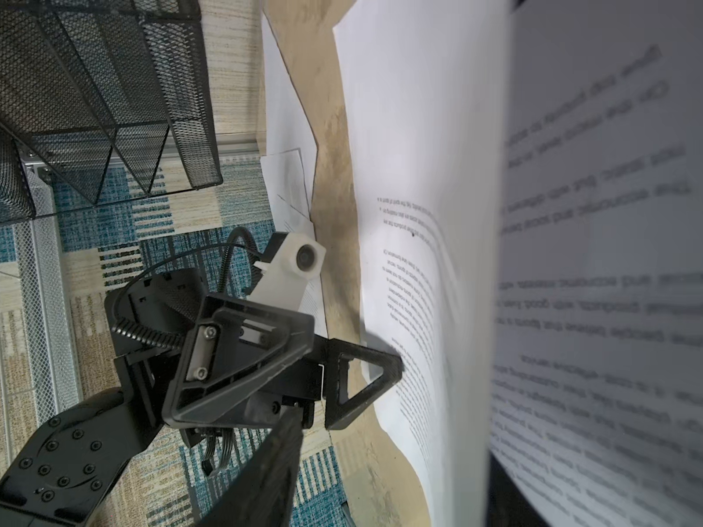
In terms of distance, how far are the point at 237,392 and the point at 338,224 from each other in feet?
0.50

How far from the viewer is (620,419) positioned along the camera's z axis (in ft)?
0.26

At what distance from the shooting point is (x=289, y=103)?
334 mm

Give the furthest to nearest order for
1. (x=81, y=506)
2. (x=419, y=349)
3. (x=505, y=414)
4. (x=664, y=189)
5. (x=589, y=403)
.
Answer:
(x=81, y=506) → (x=419, y=349) → (x=505, y=414) → (x=589, y=403) → (x=664, y=189)

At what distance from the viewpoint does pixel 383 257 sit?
0.20 m

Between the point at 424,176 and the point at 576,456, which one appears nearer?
the point at 576,456

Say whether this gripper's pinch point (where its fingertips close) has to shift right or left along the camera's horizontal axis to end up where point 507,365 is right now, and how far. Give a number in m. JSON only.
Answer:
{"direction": "right", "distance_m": 0.058}

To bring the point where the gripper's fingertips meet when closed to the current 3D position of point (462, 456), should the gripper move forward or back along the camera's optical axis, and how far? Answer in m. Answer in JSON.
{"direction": "back", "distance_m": 0.020}

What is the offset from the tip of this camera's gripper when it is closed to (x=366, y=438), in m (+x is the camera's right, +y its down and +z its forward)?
(0.013, 0.137, 0.246)

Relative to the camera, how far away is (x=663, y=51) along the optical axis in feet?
0.19

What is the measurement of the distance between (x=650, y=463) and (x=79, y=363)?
0.70 meters

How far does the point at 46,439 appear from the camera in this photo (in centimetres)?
23.0

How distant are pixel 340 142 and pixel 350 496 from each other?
1.751 feet

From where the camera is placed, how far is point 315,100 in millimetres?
261

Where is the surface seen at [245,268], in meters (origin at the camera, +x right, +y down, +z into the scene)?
(-0.216, 0.010, 0.631)

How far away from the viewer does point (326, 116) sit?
245mm

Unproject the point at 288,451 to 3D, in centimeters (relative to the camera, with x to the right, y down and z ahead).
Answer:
(-1.7, 4.8, 8.4)

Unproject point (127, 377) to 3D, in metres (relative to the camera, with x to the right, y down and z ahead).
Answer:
(-0.170, 0.082, 0.241)

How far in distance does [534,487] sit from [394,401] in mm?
134

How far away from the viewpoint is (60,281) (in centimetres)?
51.1

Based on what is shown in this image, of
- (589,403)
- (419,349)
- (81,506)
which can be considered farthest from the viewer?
(81,506)

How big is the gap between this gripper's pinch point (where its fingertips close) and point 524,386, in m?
0.06

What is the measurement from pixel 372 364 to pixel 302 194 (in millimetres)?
207

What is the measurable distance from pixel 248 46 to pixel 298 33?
24.2 cm

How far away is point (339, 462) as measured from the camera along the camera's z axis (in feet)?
1.73

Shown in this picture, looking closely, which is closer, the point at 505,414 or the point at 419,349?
the point at 505,414

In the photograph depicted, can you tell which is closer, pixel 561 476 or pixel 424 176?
pixel 561 476
